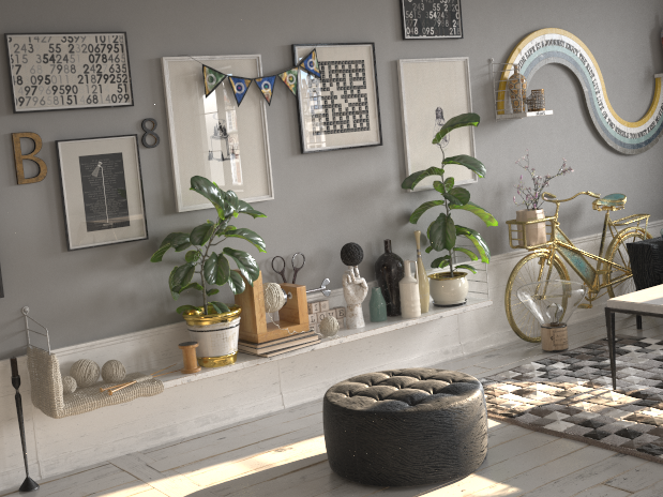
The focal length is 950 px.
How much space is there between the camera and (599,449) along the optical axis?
13.9 ft

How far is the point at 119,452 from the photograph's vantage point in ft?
15.5

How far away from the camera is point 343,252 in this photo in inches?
209

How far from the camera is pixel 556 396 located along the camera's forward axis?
197 inches

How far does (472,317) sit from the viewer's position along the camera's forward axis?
20.2 feet

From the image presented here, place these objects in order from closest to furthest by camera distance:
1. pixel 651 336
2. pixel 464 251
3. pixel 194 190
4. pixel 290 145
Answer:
pixel 194 190 → pixel 290 145 → pixel 464 251 → pixel 651 336

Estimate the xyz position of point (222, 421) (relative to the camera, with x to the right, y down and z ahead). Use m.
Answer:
(-0.58, 0.92, 5.07)

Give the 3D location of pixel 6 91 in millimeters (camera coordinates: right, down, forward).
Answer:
(-1489, -720, 4328)

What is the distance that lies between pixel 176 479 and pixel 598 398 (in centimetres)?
217

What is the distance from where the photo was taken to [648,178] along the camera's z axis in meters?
7.20

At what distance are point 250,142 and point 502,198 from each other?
6.53ft

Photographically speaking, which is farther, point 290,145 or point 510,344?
point 510,344

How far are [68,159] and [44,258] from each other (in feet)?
1.59

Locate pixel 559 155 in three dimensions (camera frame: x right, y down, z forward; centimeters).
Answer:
(159, -65, 658)

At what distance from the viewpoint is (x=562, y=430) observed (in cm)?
447

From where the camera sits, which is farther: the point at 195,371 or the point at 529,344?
the point at 529,344

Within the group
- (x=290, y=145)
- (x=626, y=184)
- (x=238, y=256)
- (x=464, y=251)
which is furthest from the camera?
(x=626, y=184)

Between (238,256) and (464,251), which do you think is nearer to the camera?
(238,256)

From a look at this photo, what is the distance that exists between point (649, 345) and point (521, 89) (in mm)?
1782

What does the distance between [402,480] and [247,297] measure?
1391 millimetres

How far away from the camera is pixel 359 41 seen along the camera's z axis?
551 centimetres

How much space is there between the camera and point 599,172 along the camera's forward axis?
6846 millimetres

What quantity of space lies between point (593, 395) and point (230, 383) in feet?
6.26
